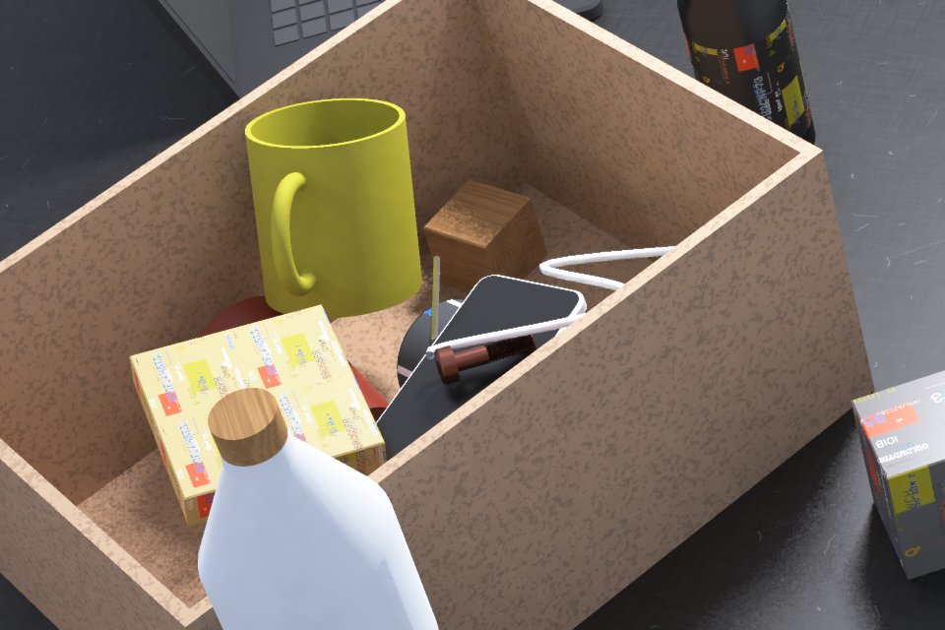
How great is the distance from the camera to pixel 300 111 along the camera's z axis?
5.354ft

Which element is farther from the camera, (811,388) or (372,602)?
(811,388)

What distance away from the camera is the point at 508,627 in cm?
147.5

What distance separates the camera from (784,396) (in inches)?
60.33

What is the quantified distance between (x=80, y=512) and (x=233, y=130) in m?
0.291

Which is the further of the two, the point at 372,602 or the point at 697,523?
the point at 697,523

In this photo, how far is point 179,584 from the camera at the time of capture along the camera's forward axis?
1.596 meters

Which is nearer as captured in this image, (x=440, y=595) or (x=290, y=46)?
(x=440, y=595)

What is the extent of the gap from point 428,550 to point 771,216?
0.787ft

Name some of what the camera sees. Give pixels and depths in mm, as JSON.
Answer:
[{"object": "bolt", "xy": [478, 356], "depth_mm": 1496}, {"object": "cube", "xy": [484, 236], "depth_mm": 1674}]

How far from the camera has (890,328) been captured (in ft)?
5.282

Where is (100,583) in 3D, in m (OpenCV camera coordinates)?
(-0.180, 0.130, 1.431)

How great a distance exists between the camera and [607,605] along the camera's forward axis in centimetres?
151.2

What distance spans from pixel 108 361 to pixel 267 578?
42.3 centimetres

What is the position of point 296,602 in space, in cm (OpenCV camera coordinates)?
(-7.3, 12.0, 123.3)

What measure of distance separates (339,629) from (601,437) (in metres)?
0.254

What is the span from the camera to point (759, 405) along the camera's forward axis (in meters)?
1.523

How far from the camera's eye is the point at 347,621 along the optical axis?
1.244m
